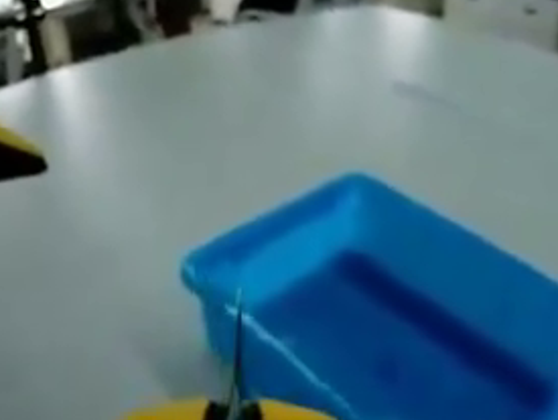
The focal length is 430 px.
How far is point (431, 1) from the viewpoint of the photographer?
2.919 metres

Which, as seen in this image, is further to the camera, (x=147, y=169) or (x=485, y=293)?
(x=147, y=169)

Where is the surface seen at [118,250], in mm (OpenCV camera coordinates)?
(-105, 28, 270)

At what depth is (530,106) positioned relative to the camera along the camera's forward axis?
50.3 centimetres

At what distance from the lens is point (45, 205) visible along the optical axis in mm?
311

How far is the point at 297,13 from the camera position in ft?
5.019

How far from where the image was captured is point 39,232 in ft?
0.926

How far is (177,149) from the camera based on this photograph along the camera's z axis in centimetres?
39.0

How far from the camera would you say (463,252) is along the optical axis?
0.204 meters

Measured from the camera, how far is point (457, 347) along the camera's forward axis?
20.4 centimetres

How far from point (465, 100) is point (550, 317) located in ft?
1.318

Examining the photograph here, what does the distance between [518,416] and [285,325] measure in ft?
0.430

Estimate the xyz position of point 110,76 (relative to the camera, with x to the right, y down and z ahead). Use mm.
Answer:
(-252, -202, 593)

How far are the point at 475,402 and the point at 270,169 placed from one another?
242mm

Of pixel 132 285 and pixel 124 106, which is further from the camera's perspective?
pixel 124 106

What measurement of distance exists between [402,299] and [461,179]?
16.4cm

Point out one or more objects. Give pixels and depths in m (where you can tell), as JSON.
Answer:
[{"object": "tweezers", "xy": [236, 350]}, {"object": "container", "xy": [388, 341], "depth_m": 0.211}]

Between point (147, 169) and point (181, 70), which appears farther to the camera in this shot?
point (181, 70)
